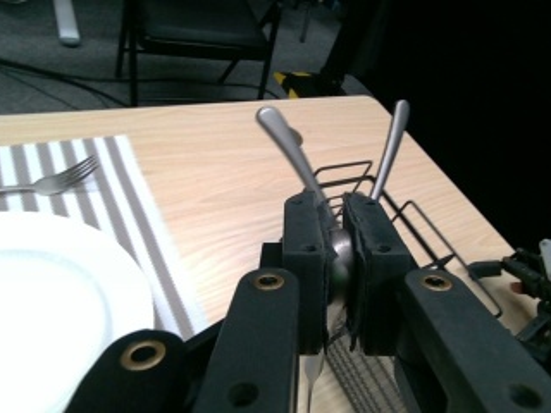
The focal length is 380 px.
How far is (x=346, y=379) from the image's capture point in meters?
0.338

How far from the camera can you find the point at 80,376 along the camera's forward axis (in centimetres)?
28.5

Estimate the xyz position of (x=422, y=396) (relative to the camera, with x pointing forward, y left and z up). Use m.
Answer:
(0.066, -0.027, -0.035)

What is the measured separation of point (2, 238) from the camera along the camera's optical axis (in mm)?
313

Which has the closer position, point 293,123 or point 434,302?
point 434,302

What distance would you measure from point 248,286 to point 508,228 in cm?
144.6

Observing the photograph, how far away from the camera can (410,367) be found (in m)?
0.073

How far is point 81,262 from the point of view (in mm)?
321

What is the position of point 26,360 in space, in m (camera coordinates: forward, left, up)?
(0.287, 0.183, -0.114)

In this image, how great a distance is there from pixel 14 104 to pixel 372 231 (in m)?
1.579

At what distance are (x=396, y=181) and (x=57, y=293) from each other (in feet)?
1.484

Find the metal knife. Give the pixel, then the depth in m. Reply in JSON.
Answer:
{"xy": [340, 258], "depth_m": 0.091}

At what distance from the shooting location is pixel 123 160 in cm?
43.9

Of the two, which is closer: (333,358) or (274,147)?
(333,358)

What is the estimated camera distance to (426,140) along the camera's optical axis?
1524mm

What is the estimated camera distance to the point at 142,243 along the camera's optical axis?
37.8 centimetres

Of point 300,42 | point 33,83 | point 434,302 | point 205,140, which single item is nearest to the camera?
point 434,302

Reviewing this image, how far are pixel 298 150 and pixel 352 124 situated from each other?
14.75 inches
